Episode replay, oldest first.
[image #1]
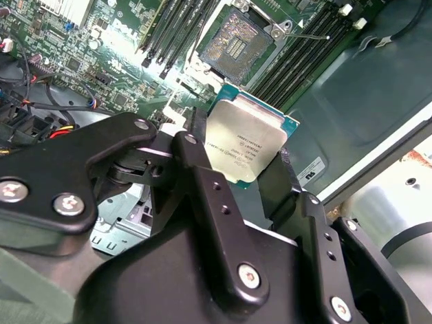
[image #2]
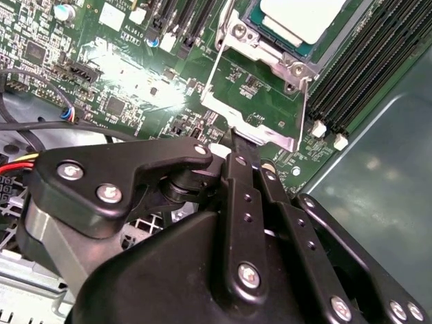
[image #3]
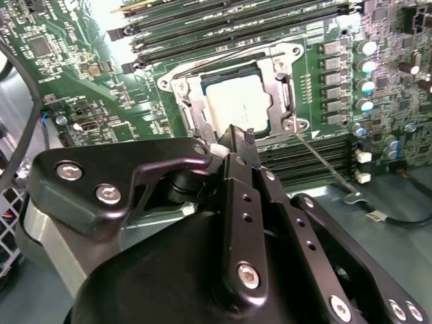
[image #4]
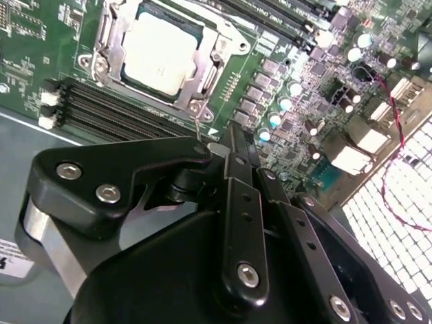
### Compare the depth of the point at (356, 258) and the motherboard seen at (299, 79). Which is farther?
motherboard seen at (299, 79)

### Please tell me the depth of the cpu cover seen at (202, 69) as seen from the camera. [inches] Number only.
7.1

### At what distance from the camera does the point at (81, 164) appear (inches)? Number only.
3.0

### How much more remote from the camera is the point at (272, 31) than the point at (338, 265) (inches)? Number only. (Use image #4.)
2.9

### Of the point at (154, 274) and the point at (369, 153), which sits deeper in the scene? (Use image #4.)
point at (369, 153)

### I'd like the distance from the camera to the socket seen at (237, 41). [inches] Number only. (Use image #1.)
10.7

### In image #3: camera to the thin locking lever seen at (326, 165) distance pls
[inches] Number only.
8.9

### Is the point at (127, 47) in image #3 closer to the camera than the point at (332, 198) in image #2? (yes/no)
yes

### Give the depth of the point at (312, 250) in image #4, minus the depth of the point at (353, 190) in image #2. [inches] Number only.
-4.8

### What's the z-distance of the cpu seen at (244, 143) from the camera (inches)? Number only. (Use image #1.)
5.7

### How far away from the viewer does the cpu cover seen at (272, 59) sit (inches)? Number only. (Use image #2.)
6.9

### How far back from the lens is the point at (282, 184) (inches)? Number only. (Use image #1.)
5.3

